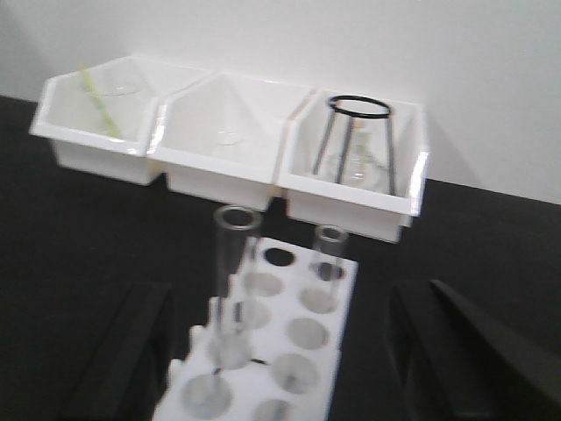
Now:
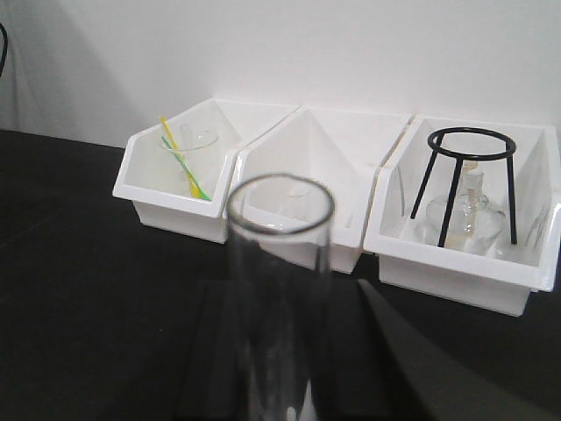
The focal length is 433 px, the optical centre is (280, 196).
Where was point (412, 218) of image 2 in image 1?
[314, 174]
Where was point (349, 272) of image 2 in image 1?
[264, 210]
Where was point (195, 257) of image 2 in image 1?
[116, 196]
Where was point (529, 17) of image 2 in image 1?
[411, 12]
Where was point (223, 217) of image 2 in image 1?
[147, 157]
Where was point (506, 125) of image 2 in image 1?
[389, 101]
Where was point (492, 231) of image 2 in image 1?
[377, 179]
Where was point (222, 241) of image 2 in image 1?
[145, 183]
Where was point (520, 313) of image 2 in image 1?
[396, 240]
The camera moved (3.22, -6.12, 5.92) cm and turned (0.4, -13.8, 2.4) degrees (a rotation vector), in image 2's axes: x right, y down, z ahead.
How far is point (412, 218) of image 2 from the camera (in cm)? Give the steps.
Match in image 1: (314, 174)
Lens distortion: small
With the camera's turn undone = (314, 174) rotated by (-0.4, 13.8, -2.4) degrees = (422, 172)
Shift in y = 172 - 218 = -46 px
Pixels from centre = 172 - 196 = -24 px
Depth = (focal length * move down - pixels from centre * move ahead) / shift = (433 * (-6.12) - (-24) * 5.92) / (-46) = (-2649.96 - (-142.08)) / (-46) = -2507.88 / (-46) = 54.5 cm
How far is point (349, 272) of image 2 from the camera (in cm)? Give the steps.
Match in image 1: (264, 210)
Lens distortion: small
With the camera's turn undone = (264, 210) rotated by (-0.4, 13.8, -2.4) degrees = (370, 212)
Shift in y = 212 - 272 = -60 px
Pixels from centre = 212 - 196 = 16 px
Depth = (focal length * move down - pixels from centre * move ahead) / shift = (433 * (-6.12) - 16 * 5.92) / (-60) = (-2649.96 - 94.72) / (-60) = -2744.68 / (-60) = 45.7 cm
